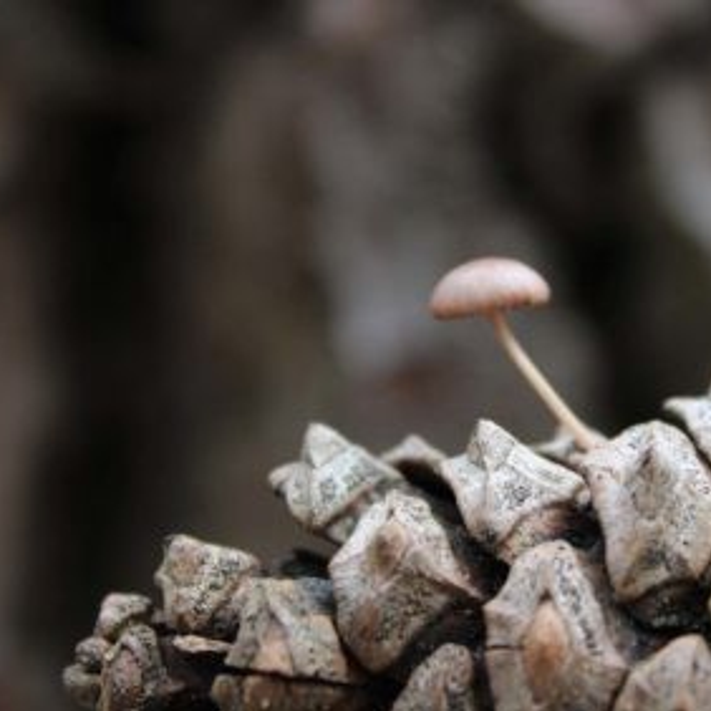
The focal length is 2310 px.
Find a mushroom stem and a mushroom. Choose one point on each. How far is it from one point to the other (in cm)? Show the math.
Mushroom stem: at (540, 384), depth ≈ 17.3 cm
Mushroom: at (492, 303), depth ≈ 17.1 cm
Difference in the image plane ≈ 0.7 cm
Depth difference = 17.3 − 17.1 = 0.2 cm
Total distance = √(difference in the image plane² + depth difference²) = √(0.7² + 0.2²) = 0.7 cm
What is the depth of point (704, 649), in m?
0.148
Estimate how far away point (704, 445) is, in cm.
15.7
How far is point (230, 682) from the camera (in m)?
0.152
